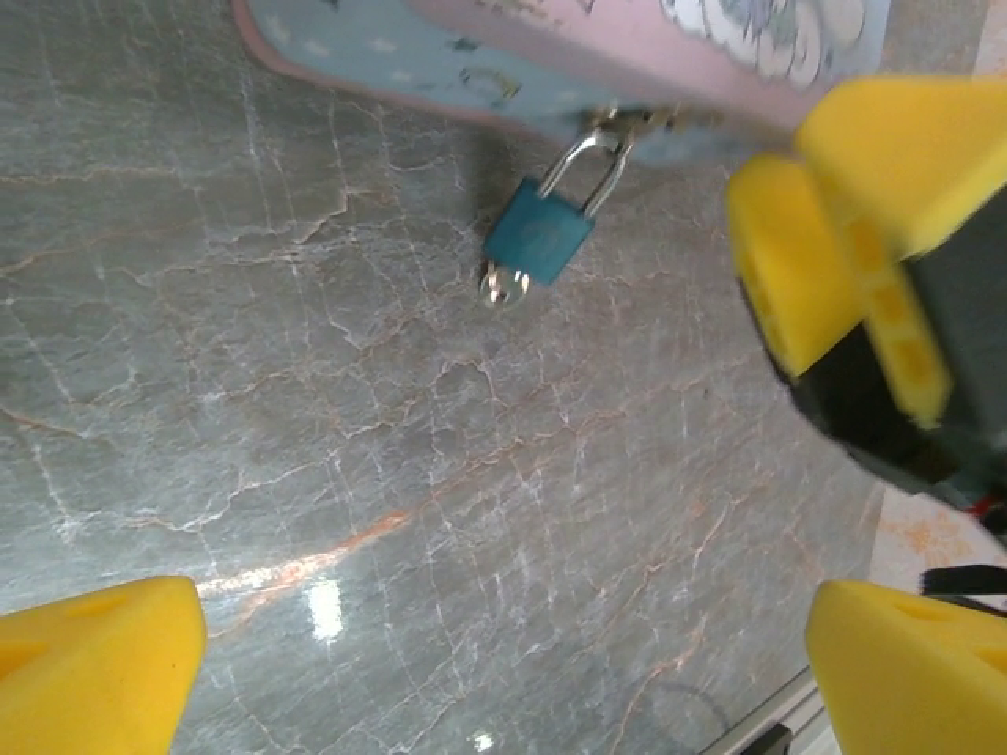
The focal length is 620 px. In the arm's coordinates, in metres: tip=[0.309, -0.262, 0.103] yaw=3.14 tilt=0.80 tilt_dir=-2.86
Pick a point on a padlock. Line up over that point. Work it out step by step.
Padlock: at (538, 233)
Where the gripper would land: (257, 457)
Offset right in the image ≈ 0.076 m
Offset up in the image ≈ 0.053 m
Image right, in the arm's axes = (cos(yaw), sin(yaw)) = (cos(3.14), sin(3.14)) = (-1.000, 0.002)
Image up, in the arm's axes = (-sin(yaw), cos(yaw)) = (-0.002, -1.000)
Move = offset right × image right + offset up × image up = 0.076 × (-1.000, 0.002) + 0.053 × (-0.002, -1.000) = (-0.076, -0.053) m
New position = tip + move = (0.309, -0.262) + (-0.076, -0.053) = (0.233, -0.315) m
Distance to move = √((-0.076)² + (-0.053)²) = 0.093 m
Already lined up (within 0.02 m)? 0.093 ≥ 0.02, so no
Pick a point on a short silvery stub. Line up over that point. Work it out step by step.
Short silvery stub: at (502, 287)
Where the gripper would land: (257, 457)
Offset right in the image ≈ 0.078 m
Offset up in the image ≈ 0.037 m
Image right, in the arm's axes = (cos(yaw), sin(yaw)) = (cos(3.14), sin(3.14)) = (-1.000, 0.002)
Image up, in the arm's axes = (-sin(yaw), cos(yaw)) = (-0.002, -1.000)
Move = offset right × image right + offset up × image up = 0.078 × (-1.000, 0.002) + 0.037 × (-0.002, -1.000) = (-0.078, -0.037) m
New position = tip + move = (0.309, -0.262) + (-0.078, -0.037) = (0.231, -0.299) m
Distance to move = √((-0.078)² + (-0.037)²) = 0.086 m
Already lined up (within 0.02 m)? 0.086 ≥ 0.02, so no
